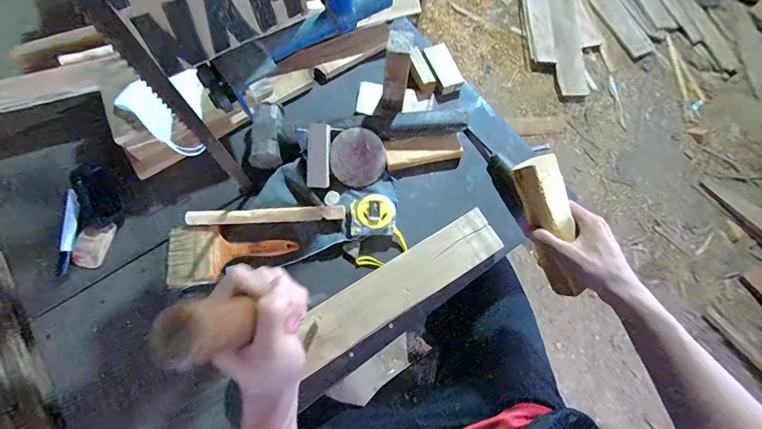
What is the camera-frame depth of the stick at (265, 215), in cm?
55.3
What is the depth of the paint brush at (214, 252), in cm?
54.3
